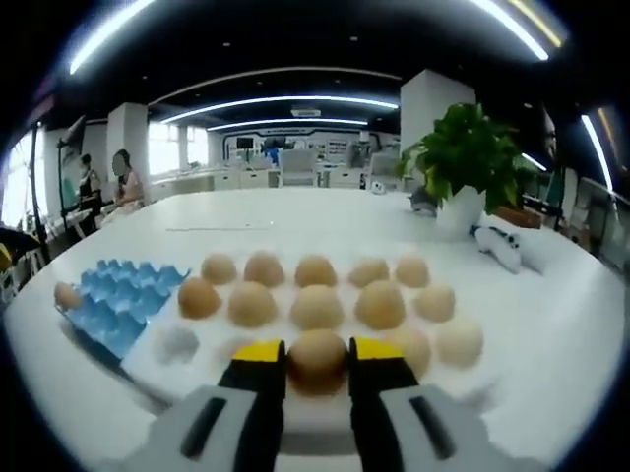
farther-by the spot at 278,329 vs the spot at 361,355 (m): 0.057
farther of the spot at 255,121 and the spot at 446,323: spot at 255,121
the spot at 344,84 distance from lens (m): 3.322
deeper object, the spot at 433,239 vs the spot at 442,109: spot at 442,109
